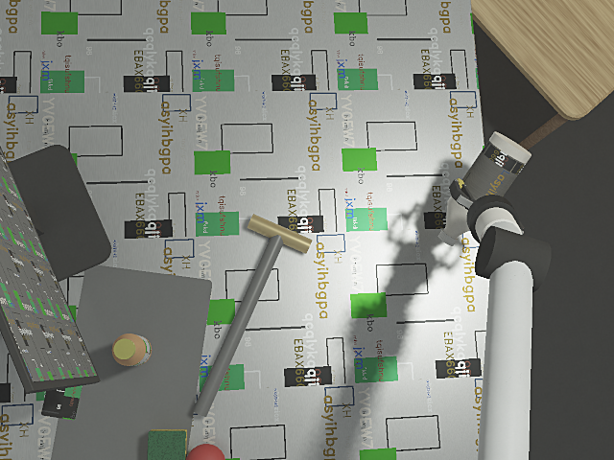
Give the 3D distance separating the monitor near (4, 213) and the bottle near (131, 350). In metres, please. Roughly 0.27 meters in a straight line.
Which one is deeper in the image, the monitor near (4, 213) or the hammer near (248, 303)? I think the hammer.
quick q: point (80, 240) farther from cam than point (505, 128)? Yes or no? No
